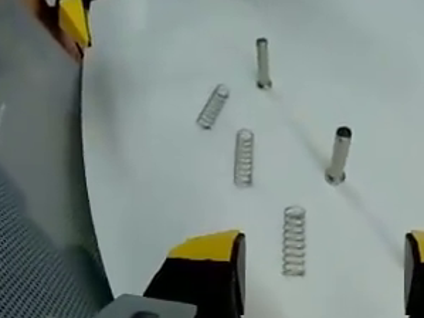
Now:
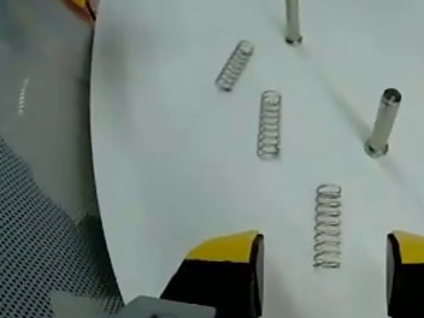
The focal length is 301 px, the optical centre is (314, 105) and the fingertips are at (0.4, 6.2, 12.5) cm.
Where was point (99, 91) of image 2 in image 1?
[92, 128]
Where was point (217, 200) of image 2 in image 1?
[200, 221]
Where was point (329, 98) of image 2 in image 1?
[295, 136]
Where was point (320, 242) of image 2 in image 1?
[288, 254]
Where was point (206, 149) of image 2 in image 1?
[189, 179]
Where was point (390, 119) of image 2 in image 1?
[344, 152]
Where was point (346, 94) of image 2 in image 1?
[310, 132]
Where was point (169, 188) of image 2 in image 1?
[158, 211]
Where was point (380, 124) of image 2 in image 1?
[337, 156]
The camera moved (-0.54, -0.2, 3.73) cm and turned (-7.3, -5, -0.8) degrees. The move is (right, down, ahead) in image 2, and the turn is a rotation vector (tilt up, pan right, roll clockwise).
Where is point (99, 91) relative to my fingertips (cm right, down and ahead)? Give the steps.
Same point in image 1: (92, 128)
Lens distortion: too large to triangulate
Estimated depth ≈ 24.2 cm
Right of the camera ≈ -21.2 cm
Down from the camera ≈ -1.3 cm
From the fingertips = (right, down, depth) - fingertips = (-21.2, -1.3, 24.2) - (0.4, 6.2, 12.5) = (-21.6, -7.5, 11.7) cm
Would the fingertips close on that exact spot? no
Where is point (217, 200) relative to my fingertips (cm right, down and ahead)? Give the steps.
Same point in image 1: (200, 221)
Lens distortion: too large to triangulate
Estimated depth ≈ 18.1 cm
Right of the camera ≈ -6.3 cm
Down from the camera ≈ 6.2 cm
From the fingertips = (right, down, depth) - fingertips = (-6.3, 6.2, 18.1) - (0.4, 6.2, 12.5) = (-6.7, 0.0, 5.6) cm
Would the fingertips close on that exact spot? no
